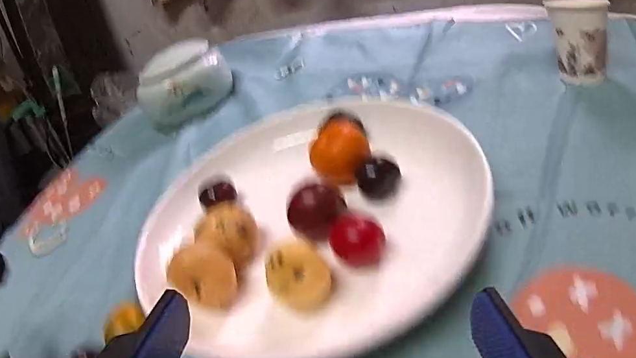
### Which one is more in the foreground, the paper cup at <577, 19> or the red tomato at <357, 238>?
the red tomato

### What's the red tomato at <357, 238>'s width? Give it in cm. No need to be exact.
about 3cm

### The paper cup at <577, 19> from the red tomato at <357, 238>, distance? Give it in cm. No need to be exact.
about 29cm

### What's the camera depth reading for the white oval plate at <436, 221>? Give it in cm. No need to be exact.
about 25cm

